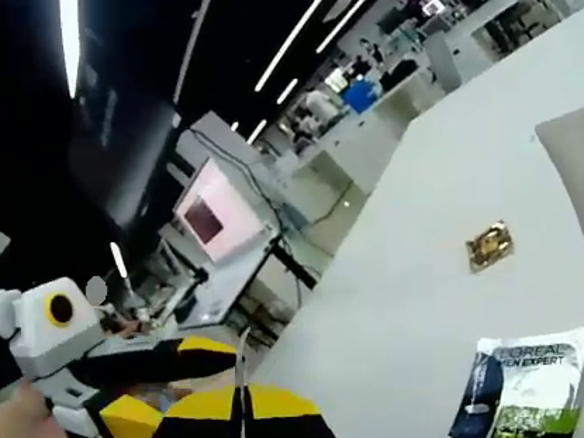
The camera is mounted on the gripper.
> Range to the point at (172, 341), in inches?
7.6 inches.
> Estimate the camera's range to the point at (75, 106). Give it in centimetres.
63.1 centimetres.
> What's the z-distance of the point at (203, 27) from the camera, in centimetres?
274.3 centimetres.
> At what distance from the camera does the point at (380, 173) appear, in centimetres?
283.5 centimetres.
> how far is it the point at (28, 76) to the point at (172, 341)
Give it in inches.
95.3 inches.
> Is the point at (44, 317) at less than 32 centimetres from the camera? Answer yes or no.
Yes.
